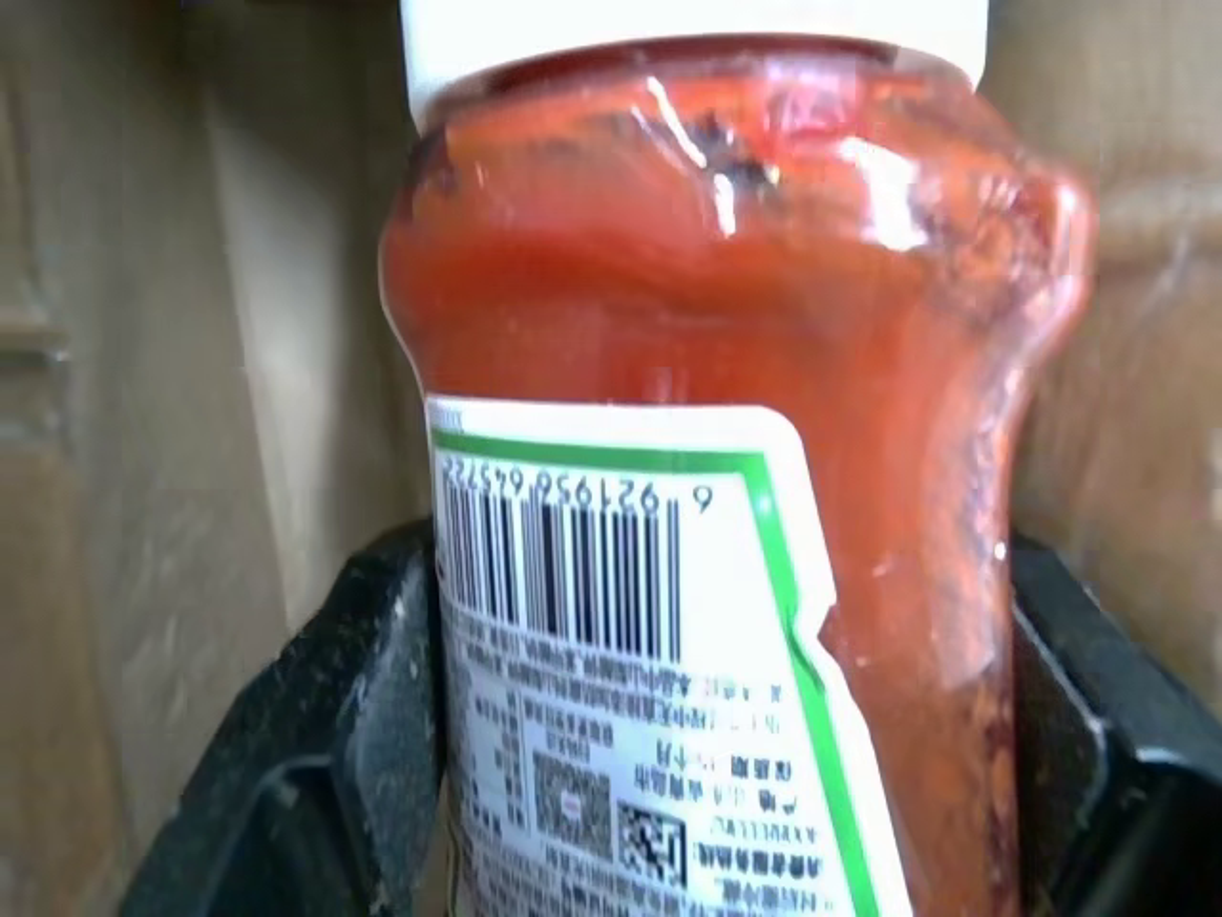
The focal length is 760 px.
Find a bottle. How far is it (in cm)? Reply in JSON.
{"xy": [732, 281], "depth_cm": 5.5}
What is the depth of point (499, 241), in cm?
6.2
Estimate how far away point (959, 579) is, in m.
0.061
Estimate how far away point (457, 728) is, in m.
0.076
